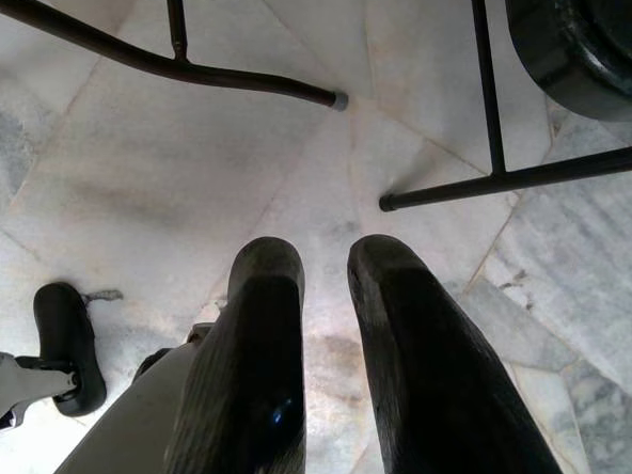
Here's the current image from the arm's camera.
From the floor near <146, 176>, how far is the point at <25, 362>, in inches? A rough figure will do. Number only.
11
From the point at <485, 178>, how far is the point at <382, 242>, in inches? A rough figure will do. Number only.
18
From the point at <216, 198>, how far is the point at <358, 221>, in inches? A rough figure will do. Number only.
8
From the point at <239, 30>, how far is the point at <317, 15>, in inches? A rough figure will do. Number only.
5
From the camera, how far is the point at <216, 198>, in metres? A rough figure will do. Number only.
0.64
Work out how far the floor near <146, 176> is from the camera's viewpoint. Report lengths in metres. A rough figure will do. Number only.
0.64
